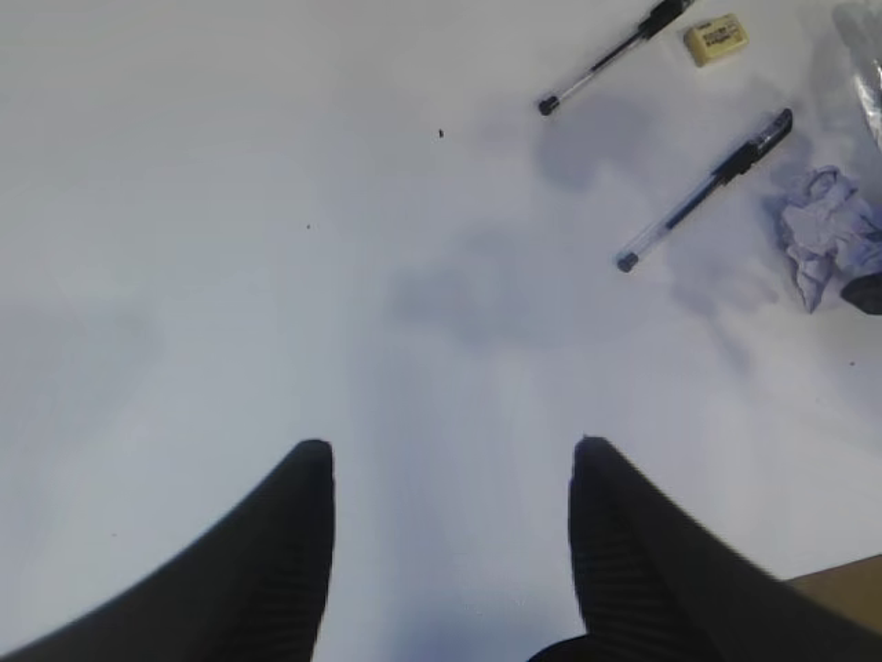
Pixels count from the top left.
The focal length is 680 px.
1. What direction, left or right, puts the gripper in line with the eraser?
right
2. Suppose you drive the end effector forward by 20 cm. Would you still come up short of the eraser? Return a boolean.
True
